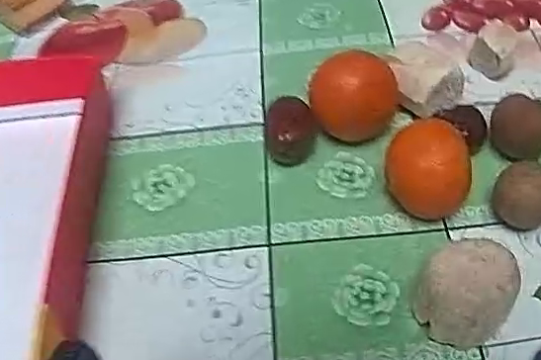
> To push the orange @ (429,160) out of the shot without it ever being centred, should the camera turn left or right?
(a) left (b) right
(a)
> After a top-bottom mirror of this image, would the orange @ (429,160) sit in the left or right half?
(a) right (b) left
(a)
